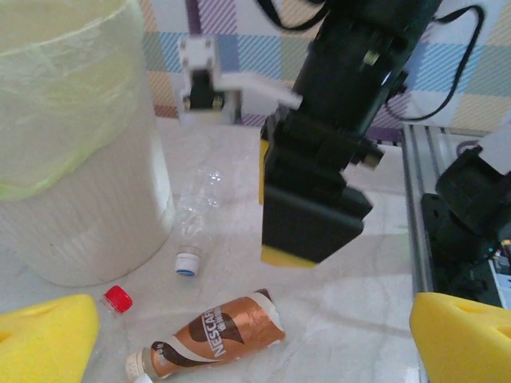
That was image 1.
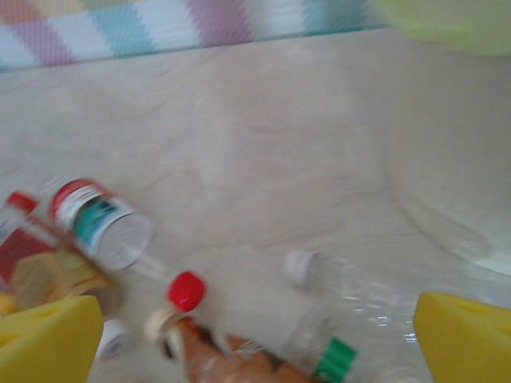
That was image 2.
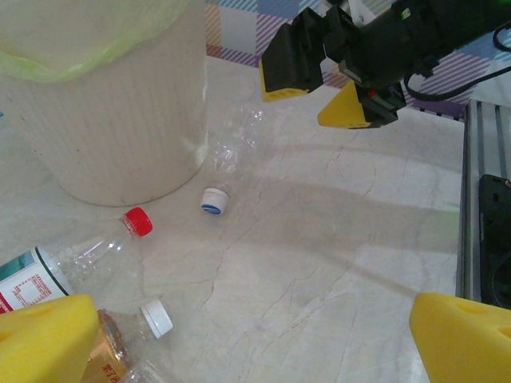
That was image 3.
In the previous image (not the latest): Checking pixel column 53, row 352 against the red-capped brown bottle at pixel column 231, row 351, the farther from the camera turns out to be the red-capped brown bottle at pixel column 231, row 351.
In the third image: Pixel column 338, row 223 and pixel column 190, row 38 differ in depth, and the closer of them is pixel column 190, row 38.
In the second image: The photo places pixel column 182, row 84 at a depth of 48.0 cm.
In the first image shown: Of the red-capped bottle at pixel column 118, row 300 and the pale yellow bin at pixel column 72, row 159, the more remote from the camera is the red-capped bottle.
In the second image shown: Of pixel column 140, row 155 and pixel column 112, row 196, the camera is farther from pixel column 140, row 155.
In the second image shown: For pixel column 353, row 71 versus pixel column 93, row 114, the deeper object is pixel column 93, row 114.
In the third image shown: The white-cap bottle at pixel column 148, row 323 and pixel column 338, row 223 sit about 24.3 cm from each other.
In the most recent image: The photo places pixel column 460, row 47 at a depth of 22.0 cm.
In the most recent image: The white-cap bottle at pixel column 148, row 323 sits 26.3 cm from the camera.
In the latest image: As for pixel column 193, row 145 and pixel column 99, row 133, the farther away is pixel column 193, row 145.
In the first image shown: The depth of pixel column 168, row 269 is 42.7 cm.
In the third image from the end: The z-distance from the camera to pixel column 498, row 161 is 31.2 cm.
